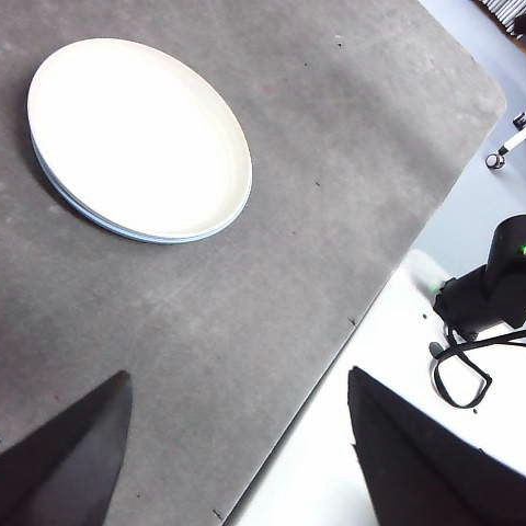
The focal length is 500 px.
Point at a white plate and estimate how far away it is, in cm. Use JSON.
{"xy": [139, 143], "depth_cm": 46.4}
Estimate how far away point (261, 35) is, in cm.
62.7
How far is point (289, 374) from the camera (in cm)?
43.3
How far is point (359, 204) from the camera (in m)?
0.569
